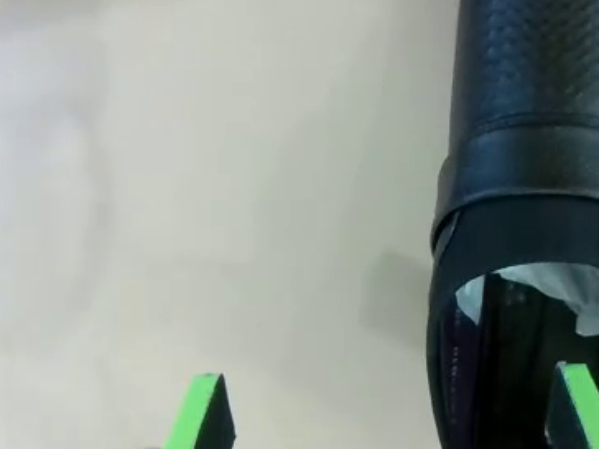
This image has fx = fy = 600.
Between point (188, 352) and the table located at (390, 86), the nearer to the camera turns out to be the table located at (390, 86).
The vector from point (325, 2) to the table located at (390, 86) has a length of 4.8 cm.
Point (325, 2) sits 24.8 cm from the camera.
